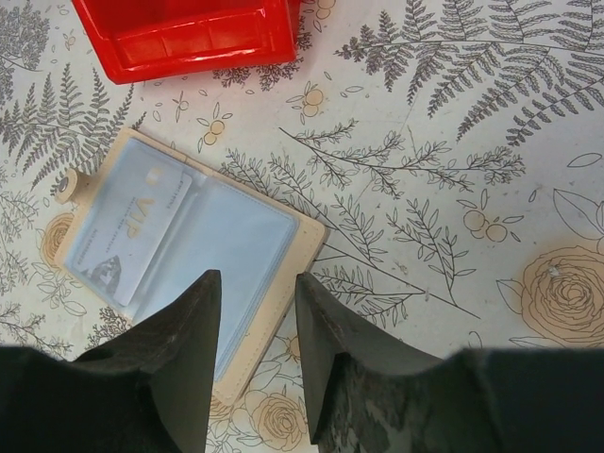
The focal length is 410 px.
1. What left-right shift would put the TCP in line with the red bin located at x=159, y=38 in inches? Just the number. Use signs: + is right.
-2.1
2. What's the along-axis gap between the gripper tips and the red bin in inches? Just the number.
5.6
